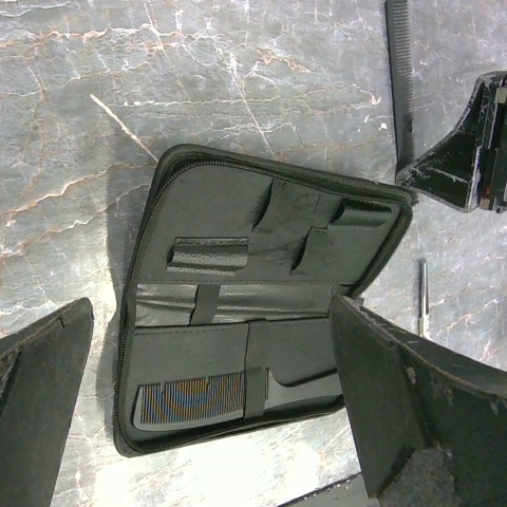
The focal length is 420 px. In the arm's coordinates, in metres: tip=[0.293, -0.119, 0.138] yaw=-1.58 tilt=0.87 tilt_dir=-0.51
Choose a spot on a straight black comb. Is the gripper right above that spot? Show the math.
Straight black comb: at (397, 16)
Spot straight below the gripper: (111, 259)
Gap right in the image ≈ 0.253 m
Gap up in the image ≈ 0.192 m
Image right, in the arm's axes = (cos(yaw), sin(yaw)) = (cos(-1.58), sin(-1.58)) = (-0.009, -1.000)
Image up, in the arm's axes = (-sin(yaw), cos(yaw)) = (1.000, -0.009)
Move = gap right × image right + gap up × image up = 0.253 × (-0.009, -1.000) + 0.192 × (1.000, -0.009) = (0.190, -0.255) m
Target = tip + move = (0.293, -0.119) + (0.190, -0.255) = (0.483, -0.374) m
Distance to move = √(0.190² + (-0.255)²) = 0.318 m
Lined up (within 0.02 m)? 0.318 ≥ 0.02, so no
